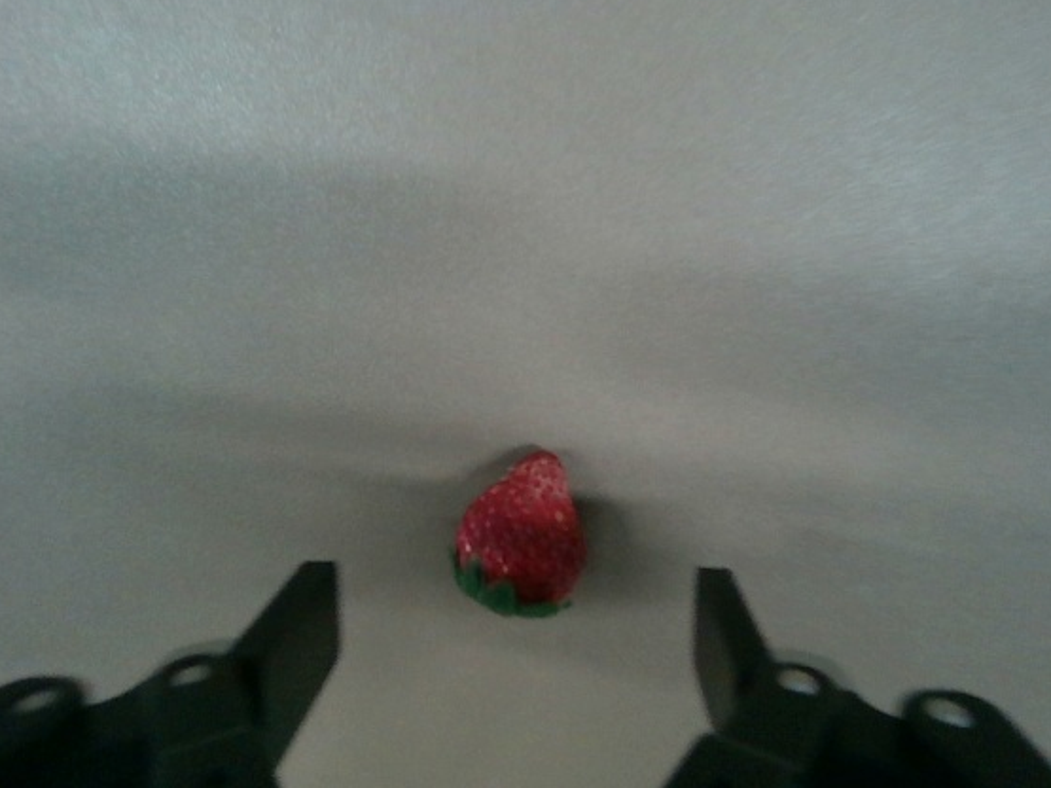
> how wide the strawberry located at (521, 542) is?
Approximately 3.1 centimetres.
> What's the camera depth reading for the strawberry located at (521, 542)?
Approximately 16.8 centimetres.
